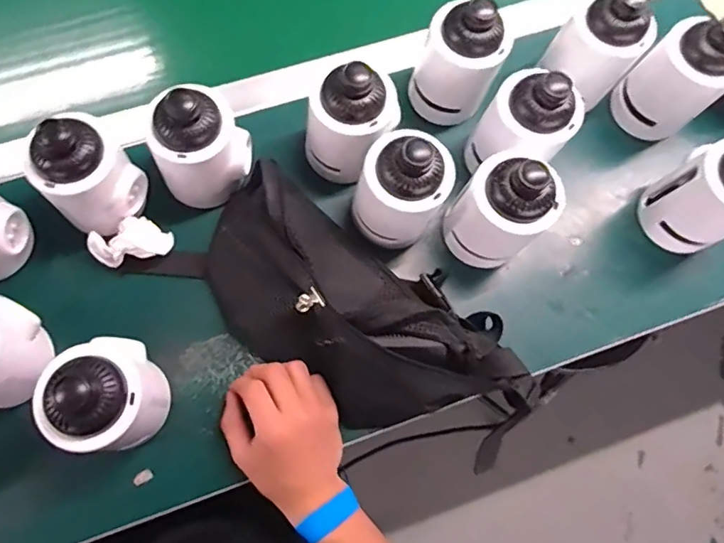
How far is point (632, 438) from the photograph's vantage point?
1328 mm

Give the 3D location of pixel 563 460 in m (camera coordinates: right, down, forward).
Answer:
(0.476, 0.452, 1.297)

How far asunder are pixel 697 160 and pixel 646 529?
3.572 feet

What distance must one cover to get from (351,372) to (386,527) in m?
0.787

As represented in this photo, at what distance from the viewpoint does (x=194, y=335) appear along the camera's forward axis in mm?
470

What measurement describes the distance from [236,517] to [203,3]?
2.681 ft

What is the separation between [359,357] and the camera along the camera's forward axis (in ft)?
1.425

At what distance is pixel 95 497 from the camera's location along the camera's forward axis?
41.3 centimetres

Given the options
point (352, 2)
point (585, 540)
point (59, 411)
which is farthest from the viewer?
point (585, 540)

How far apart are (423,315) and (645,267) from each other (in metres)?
0.272

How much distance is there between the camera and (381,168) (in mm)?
437

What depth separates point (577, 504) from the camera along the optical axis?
1.292 metres

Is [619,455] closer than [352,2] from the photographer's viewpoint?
No

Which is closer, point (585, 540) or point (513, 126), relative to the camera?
point (513, 126)

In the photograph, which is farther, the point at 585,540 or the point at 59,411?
the point at 585,540

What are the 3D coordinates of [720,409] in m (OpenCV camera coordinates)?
(0.869, 0.337, 1.363)

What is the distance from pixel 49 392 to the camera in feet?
1.093

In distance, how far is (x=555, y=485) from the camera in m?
1.304

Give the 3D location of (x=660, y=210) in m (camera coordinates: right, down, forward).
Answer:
(0.287, -0.059, 0.535)

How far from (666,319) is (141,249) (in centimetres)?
50.4

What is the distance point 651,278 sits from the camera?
55.5cm

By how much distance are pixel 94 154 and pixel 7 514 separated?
0.303 meters

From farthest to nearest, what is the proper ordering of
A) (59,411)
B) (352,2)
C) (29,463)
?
(352,2), (29,463), (59,411)
